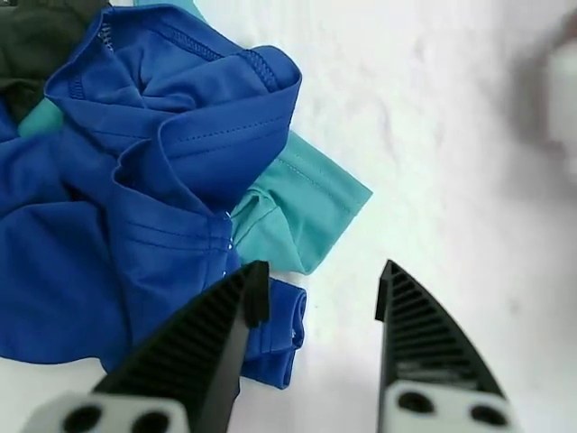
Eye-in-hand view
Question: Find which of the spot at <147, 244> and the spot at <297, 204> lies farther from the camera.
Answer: spot at <297, 204>

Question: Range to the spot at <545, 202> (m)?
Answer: 0.207

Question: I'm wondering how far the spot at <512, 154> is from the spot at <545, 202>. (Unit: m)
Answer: 0.029

